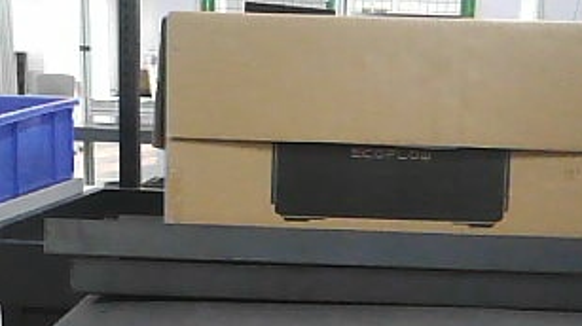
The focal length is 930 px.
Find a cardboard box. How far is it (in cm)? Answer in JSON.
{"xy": [325, 124], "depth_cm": 93.4}
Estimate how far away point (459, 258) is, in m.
0.928
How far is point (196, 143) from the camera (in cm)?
94.4
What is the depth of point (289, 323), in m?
0.882
